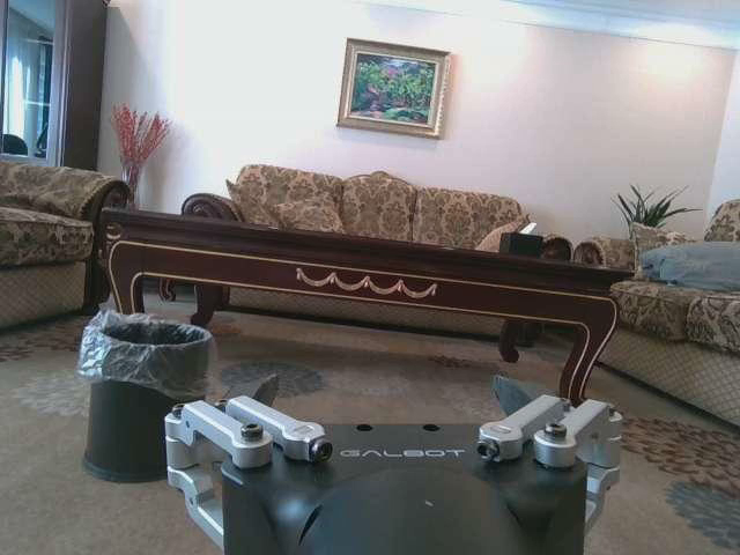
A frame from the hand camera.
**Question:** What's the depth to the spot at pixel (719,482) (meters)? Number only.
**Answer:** 1.126

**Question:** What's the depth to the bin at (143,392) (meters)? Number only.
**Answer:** 0.805

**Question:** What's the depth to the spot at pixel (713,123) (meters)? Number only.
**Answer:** 3.519

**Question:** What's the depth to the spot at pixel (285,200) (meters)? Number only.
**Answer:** 3.150

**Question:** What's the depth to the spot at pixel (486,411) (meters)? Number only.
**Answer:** 1.448

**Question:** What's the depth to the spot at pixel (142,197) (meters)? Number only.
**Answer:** 3.431

